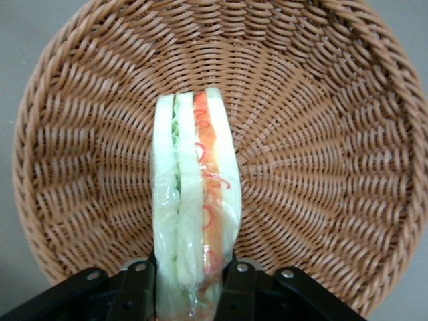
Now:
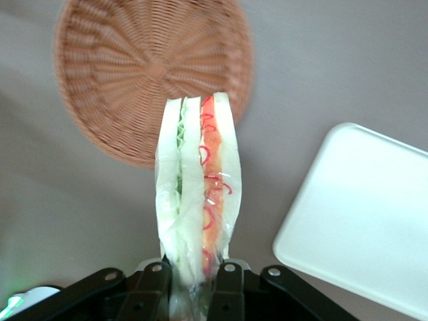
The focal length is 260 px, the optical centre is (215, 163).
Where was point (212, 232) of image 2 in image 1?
moved
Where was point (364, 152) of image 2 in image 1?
out of view
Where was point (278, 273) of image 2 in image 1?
on the gripper
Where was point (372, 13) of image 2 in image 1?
out of view
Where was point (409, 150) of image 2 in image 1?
out of view
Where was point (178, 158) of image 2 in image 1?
moved
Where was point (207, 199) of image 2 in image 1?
moved
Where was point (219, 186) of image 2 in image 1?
moved
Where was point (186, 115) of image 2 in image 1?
moved
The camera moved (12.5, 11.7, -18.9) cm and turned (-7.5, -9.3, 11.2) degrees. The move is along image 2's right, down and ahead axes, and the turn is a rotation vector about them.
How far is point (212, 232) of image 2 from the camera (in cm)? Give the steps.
Same point in image 1: it moved, so can't triangulate
Depth: about 13.4 cm
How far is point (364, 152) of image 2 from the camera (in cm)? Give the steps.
Same point in image 1: out of view, so can't triangulate
Depth: about 40.3 cm
